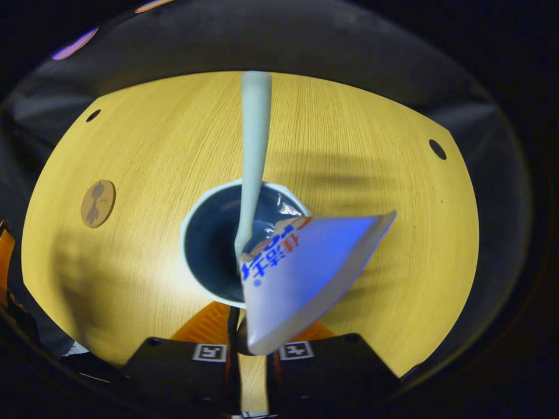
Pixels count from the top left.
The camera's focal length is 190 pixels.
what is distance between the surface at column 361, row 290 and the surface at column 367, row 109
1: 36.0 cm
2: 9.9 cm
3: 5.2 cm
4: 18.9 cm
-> 1
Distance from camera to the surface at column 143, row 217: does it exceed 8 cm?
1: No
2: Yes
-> 2
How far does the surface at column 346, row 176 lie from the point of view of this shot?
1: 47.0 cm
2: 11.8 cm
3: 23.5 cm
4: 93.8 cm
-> 3
